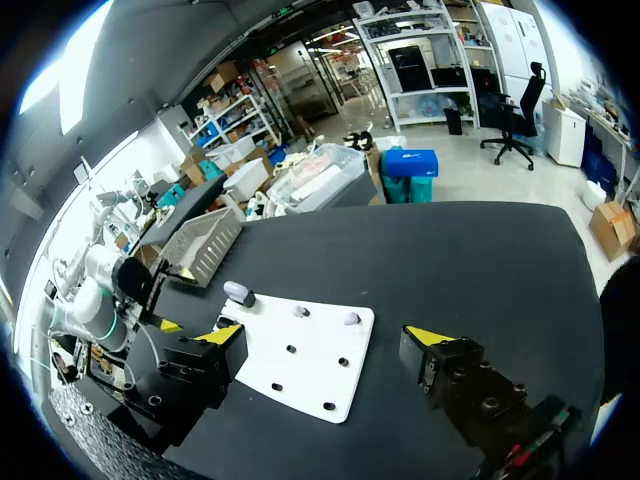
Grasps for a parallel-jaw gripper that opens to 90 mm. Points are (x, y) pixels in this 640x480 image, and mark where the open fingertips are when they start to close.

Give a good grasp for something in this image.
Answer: [[237, 308], [246, 285]]

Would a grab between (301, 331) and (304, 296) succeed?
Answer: Yes

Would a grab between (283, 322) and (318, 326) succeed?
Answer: No

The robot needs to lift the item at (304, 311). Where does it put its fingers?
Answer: [[294, 322], [310, 304]]

